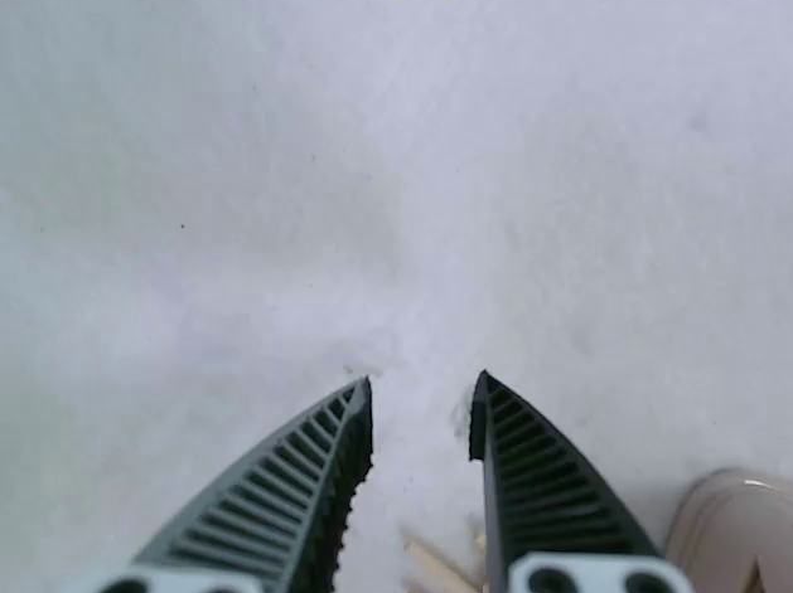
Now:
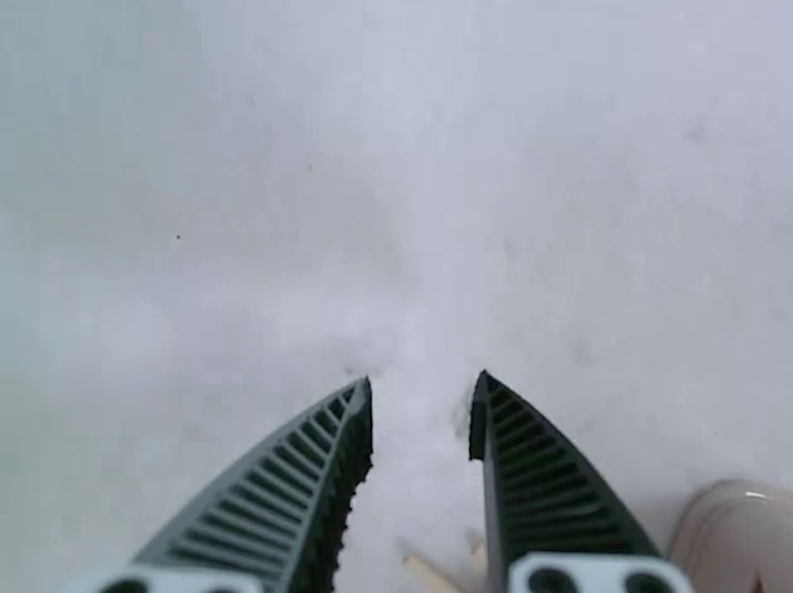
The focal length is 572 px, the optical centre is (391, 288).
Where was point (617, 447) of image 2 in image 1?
[616, 437]
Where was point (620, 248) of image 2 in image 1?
[620, 241]
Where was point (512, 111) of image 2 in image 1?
[511, 105]
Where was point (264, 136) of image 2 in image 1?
[263, 134]
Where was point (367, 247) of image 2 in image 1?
[367, 243]
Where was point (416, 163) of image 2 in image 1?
[415, 158]
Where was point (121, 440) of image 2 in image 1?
[128, 433]
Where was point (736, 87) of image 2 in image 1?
[737, 78]
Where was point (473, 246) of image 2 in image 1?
[472, 240]
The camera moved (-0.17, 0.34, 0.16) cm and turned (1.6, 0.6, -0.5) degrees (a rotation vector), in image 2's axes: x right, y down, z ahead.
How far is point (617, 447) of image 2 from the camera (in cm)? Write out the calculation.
In image 1: (616, 437)
Lens distortion: small
Corrected for the turn = (616, 437) rotated by (-1.6, -0.6, 0.5) degrees = (609, 455)
Shift in x = 609 - 617 = -8 px, too small to triangulate
Depth by eye ≈ 18.4 cm
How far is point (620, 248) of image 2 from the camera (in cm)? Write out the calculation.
In image 1: (620, 241)
Lens distortion: small
Corrected for the turn = (620, 241) rotated by (-1.6, -0.6, 0.5) degrees = (613, 259)
Shift in y = 259 - 248 = 11 px
Pixels from centre = 259 - 288 = -29 px
Depth = (focal length × move down - pixels from centre × move ahead) / shift = (572 × 0.34 - (-29) × 0.16) / 11 = (194.48 - (-4.64)) / 11 = 199.12 / 11 = 18.1 cm
